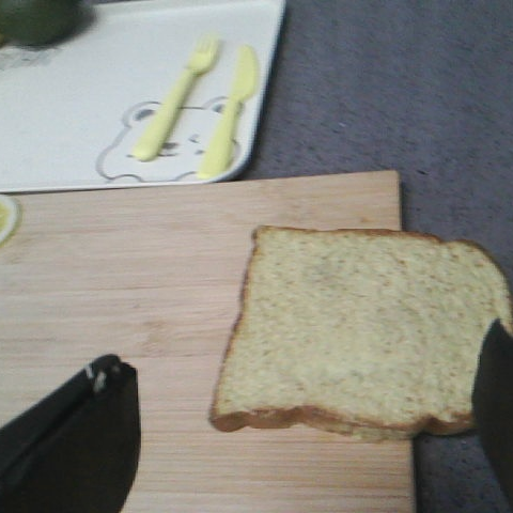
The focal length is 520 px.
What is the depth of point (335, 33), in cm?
48.5
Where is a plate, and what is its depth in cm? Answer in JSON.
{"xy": [51, 118], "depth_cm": 46.9}
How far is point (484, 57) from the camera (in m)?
0.430
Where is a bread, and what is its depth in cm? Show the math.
Position in the image: (362, 325)
Endpoints: (358, 436), (371, 230)
Apparent span = sqrt((371 - 358)^2 + (436 - 230)^2) = 206 px
Actual span ≈ 11.4 cm
Depth = focal length * actual span / apparent span = 520 * 11.4 / 206 = 28.8 cm
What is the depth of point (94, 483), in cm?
9.7
